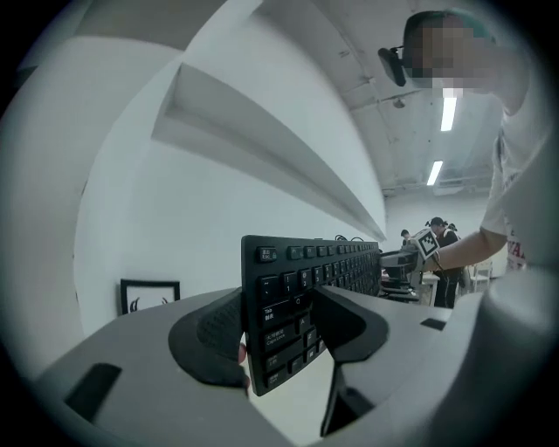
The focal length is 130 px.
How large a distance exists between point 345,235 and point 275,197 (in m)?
0.882

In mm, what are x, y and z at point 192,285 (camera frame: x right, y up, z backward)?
(-245, -179, -310)

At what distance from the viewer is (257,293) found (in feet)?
0.293

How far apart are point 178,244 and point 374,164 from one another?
3.627 m

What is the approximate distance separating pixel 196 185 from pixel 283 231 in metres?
0.387

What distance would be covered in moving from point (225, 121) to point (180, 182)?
0.875 feet

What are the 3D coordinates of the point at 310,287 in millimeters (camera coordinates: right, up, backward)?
(28, -59, -110)

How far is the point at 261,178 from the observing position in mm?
519

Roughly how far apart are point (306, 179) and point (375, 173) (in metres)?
2.653

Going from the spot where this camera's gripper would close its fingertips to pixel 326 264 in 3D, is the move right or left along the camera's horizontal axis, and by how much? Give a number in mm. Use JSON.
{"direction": "right", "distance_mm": 38}

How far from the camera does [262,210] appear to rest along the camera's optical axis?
512mm

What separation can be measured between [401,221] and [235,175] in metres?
5.255

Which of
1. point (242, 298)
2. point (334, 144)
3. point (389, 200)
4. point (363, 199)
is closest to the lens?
point (242, 298)

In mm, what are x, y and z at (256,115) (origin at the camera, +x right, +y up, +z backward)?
(-76, 350, -356)

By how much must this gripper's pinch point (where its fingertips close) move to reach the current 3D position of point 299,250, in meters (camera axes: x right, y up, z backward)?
(0.009, 0.030, 0.000)

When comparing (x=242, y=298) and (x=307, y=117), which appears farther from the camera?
(x=307, y=117)

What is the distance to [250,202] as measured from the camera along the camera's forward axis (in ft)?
1.562

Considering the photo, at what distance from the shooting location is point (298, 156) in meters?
0.562

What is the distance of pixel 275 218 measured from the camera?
21.93 inches

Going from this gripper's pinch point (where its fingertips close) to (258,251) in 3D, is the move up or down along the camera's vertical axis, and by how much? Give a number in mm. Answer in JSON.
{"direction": "up", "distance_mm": 32}

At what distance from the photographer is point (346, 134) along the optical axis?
1002 millimetres

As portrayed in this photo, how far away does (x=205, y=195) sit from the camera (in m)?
0.365

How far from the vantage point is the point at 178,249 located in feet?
0.980

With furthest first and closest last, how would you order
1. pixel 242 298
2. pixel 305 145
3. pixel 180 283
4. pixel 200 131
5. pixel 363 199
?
pixel 363 199
pixel 305 145
pixel 200 131
pixel 180 283
pixel 242 298

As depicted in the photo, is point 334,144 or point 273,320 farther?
point 334,144

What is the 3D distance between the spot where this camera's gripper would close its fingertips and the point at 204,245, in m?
0.331

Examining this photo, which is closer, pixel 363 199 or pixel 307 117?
pixel 307 117
